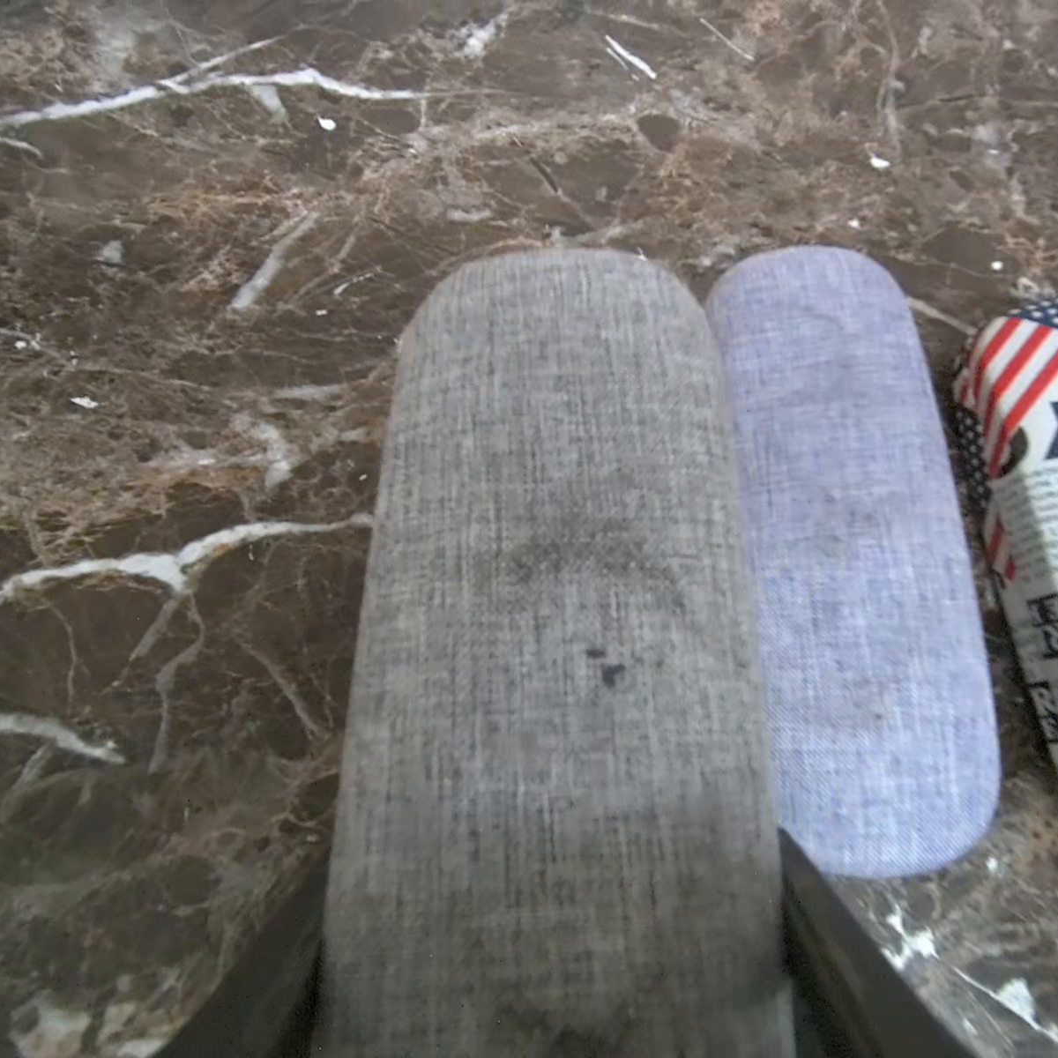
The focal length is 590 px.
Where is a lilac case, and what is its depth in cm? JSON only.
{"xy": [852, 568], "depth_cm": 14.3}
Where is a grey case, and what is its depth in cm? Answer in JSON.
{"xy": [542, 596], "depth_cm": 8.1}
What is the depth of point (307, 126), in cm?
21.1
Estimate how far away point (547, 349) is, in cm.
9.8
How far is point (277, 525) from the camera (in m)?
0.172
